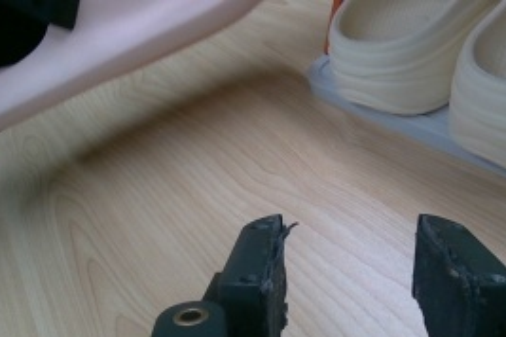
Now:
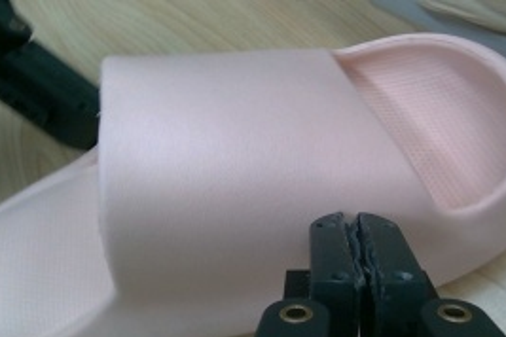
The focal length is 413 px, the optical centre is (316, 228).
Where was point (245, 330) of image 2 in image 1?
hidden
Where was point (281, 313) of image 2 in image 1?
on the gripper
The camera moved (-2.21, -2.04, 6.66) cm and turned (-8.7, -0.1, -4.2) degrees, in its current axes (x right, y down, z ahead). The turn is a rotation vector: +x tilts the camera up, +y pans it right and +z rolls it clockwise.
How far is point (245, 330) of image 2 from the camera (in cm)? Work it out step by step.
Same point in image 1: hidden, so can't triangulate
Depth ≈ 14.0 cm
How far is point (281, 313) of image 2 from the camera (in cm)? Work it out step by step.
Same point in image 1: it moves with the camera, so can't triangulate
Depth ≈ 7.2 cm
